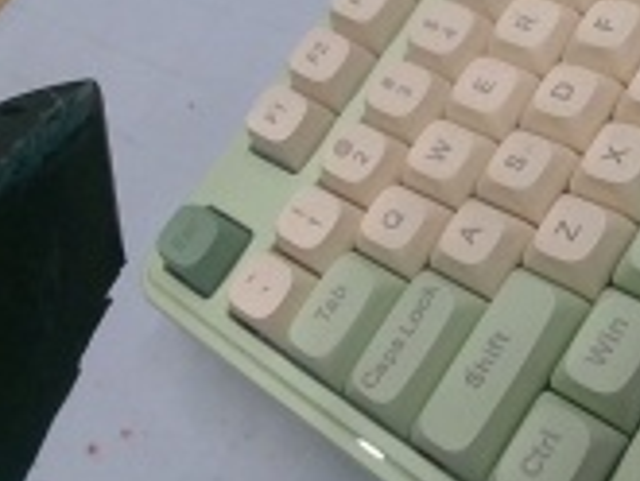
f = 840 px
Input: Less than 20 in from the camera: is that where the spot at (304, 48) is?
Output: yes
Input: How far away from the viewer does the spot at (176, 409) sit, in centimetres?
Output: 24 cm
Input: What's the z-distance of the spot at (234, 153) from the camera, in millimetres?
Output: 227 mm
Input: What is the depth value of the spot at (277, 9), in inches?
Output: 12 in
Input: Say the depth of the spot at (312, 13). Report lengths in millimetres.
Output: 286 mm
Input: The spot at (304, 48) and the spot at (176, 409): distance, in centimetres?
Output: 10 cm
